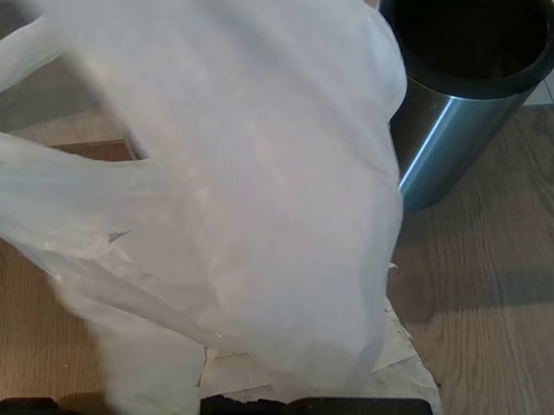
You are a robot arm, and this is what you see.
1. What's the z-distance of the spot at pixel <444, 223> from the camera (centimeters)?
74.8 cm
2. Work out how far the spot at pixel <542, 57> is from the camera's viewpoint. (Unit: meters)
0.490 m
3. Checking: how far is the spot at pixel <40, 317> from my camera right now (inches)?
26.4 in
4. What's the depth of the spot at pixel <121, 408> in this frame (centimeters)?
62.3 cm
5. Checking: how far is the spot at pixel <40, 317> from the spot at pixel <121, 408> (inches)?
7.9 in
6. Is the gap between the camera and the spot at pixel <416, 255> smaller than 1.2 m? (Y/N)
Y
